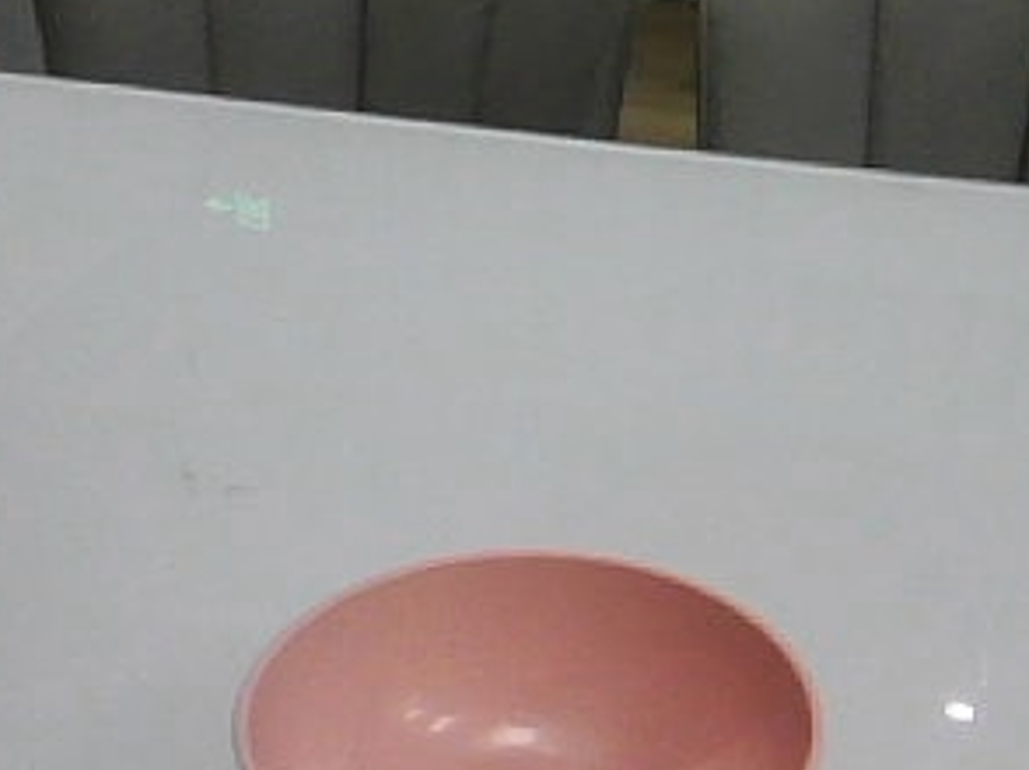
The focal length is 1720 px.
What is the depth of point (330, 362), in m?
0.68
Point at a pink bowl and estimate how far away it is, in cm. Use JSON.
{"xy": [502, 743], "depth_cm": 45.0}
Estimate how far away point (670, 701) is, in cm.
45.0
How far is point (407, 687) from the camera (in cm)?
44.1
